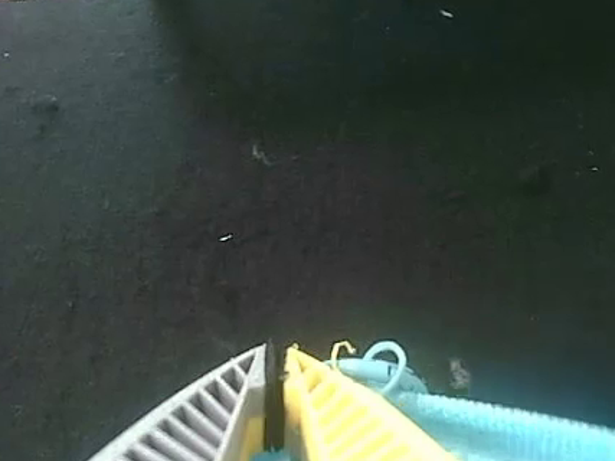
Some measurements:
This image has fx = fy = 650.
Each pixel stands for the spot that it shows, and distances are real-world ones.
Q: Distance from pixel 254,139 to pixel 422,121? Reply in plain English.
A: Around 0.099 meters.
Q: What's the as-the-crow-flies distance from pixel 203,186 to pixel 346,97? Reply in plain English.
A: It comes to 0.098 meters.
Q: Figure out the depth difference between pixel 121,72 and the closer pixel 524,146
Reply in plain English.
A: I'd say 0.092 meters.
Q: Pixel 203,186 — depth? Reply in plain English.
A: Roughly 0.384 meters from the viewpoint.
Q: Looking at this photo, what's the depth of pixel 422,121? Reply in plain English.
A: Around 0.368 meters.
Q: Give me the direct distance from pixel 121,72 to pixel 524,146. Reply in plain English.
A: About 0.260 meters, straight-line.
